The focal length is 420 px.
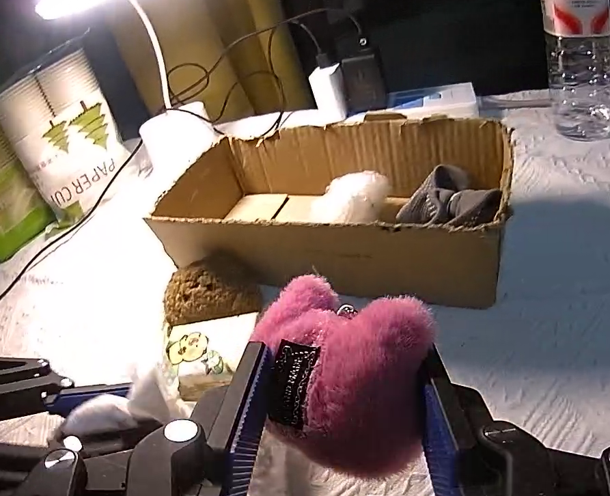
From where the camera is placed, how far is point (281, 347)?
0.12 metres

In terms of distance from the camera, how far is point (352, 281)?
0.861 ft

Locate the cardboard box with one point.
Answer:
(345, 246)

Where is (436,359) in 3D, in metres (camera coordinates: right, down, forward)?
(0.034, 0.030, 0.105)

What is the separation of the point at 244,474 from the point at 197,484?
0.01 m

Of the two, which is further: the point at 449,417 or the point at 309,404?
the point at 309,404

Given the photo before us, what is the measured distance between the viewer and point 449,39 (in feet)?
2.45

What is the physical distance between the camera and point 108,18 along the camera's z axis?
1.873 ft

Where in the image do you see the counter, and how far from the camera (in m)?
(585, 410), 0.162 m

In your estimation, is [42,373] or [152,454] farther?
[42,373]

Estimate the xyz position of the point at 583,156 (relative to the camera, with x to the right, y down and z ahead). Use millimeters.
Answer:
(250, -83, 314)

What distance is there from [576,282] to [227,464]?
0.24 m

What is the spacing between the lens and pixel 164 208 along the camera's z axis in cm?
33.7

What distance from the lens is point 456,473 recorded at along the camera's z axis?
6.9 centimetres

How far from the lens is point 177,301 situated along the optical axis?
0.28 metres

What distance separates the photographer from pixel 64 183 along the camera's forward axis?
1.604 feet

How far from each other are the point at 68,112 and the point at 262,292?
0.37 meters

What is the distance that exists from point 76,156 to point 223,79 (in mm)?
283

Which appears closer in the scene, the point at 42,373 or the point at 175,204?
the point at 42,373
